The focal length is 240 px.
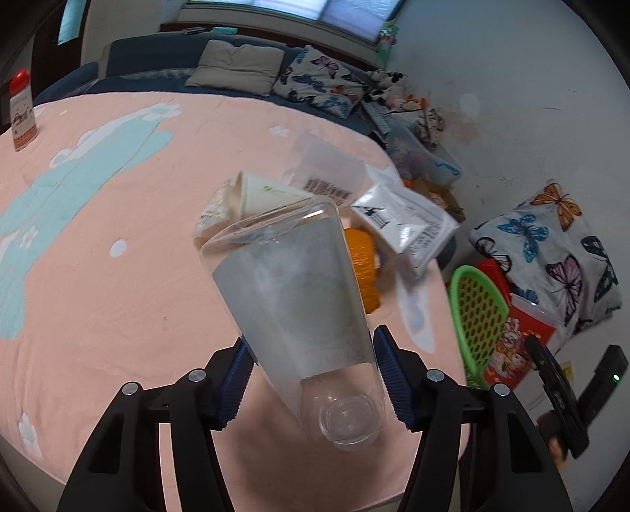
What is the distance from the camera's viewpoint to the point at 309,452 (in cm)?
16.3

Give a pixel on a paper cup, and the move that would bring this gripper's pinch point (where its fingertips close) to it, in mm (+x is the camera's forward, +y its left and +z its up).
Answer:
(268,193), offset (91, 44, 106)

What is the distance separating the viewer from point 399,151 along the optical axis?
3.748ft

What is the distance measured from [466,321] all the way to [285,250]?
1.931ft

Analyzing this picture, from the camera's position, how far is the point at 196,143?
31.4cm

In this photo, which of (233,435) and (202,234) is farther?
(202,234)

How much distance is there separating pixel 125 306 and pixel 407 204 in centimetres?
33.1

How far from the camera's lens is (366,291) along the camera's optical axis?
0.200 metres

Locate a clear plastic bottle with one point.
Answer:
[299,307]

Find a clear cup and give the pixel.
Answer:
(327,173)

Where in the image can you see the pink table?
[99,276]

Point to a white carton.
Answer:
(410, 225)

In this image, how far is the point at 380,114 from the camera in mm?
1393

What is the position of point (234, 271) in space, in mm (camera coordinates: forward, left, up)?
(85, 29, -1)

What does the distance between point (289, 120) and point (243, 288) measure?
494mm

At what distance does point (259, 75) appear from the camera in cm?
124.7

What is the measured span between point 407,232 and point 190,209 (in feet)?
0.769

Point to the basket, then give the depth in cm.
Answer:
(475, 311), 48.4 cm

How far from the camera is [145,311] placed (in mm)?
176

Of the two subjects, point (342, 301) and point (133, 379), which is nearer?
point (342, 301)

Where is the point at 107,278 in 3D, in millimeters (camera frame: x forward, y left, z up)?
(172, 201, -10)

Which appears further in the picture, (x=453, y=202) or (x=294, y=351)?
(x=453, y=202)

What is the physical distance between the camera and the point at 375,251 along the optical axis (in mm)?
228
